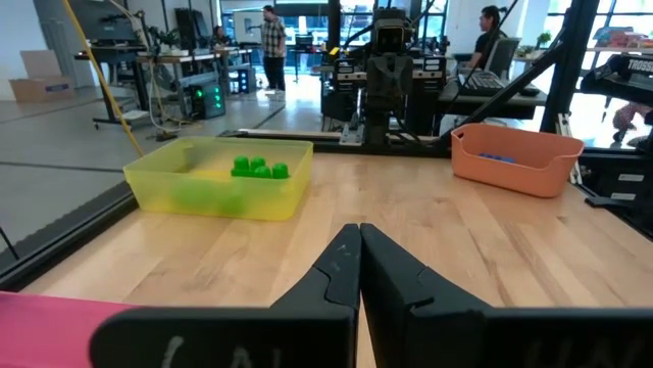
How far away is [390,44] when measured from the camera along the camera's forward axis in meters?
0.547

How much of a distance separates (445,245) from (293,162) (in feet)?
1.023

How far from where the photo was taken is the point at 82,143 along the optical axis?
374.8 centimetres

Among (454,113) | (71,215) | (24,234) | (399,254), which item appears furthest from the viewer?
(71,215)

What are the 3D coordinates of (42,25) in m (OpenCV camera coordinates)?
(-4.192, -2.378, 4.791)

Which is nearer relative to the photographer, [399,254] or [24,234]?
[399,254]

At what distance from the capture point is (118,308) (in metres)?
0.229

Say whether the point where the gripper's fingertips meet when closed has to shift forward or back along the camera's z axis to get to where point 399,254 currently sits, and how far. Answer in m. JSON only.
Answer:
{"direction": "back", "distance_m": 0.028}

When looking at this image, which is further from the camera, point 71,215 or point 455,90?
point 71,215

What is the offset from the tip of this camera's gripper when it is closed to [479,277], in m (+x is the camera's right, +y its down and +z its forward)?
(0.154, 0.079, 0.251)

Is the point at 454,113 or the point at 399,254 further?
the point at 454,113

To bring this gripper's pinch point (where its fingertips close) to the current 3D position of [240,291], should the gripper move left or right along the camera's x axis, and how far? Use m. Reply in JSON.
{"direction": "left", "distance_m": 0.101}

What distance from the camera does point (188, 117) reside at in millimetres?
4560

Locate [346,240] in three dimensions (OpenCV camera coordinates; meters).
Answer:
(0.005, 0.015, 0.092)

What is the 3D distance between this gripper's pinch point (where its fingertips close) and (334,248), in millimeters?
25

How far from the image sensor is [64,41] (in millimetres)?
5000

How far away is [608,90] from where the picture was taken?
0.584m

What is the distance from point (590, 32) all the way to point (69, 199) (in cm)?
312.0

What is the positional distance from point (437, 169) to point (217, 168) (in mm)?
428

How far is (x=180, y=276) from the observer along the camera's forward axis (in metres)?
0.360

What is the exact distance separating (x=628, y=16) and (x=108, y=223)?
492.3cm

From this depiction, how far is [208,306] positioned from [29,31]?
648.3 cm

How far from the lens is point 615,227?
1.501ft

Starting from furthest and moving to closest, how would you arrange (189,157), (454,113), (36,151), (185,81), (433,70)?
(185,81), (36,151), (454,113), (189,157), (433,70)

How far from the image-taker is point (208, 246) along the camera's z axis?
0.411m

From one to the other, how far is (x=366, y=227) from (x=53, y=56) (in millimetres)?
6635

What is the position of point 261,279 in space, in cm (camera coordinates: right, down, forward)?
(-7.2, 9.8, 35.5)
